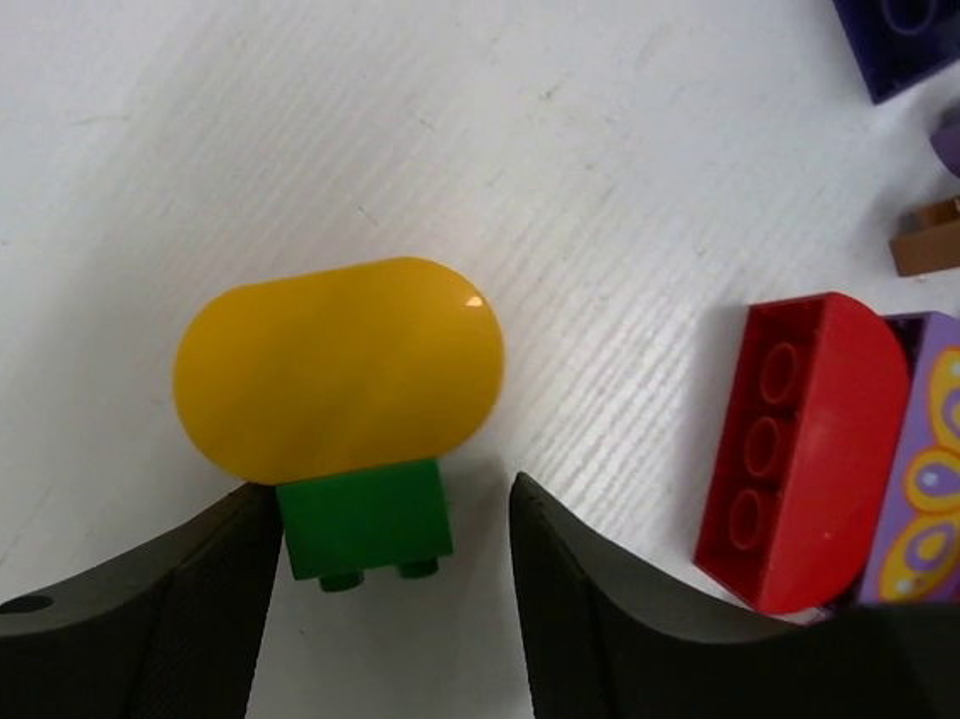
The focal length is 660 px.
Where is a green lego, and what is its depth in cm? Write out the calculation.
Position in the image: (358, 522)
Edge pixels: (287, 542), (446, 513)
Apparent size = √((446 - 287)² + (542 - 513)²) = 162 px
Real size ≈ 3.1 cm
Distance from the camera = focal length · real size / apparent size = 660 · 3.1 / 162 = 12.6 cm
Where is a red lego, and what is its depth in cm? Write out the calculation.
Position in the image: (819, 392)
Edge pixels: (723, 435), (887, 472)
Apparent size = √((887 - 723)² + (472 - 435)²) = 168 px
Real size ≈ 3.4 cm
Distance from the camera = focal length · real size / apparent size = 660 · 3.4 / 168 = 13.4 cm
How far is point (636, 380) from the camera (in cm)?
15.5
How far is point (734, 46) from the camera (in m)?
0.148
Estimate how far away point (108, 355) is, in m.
0.157
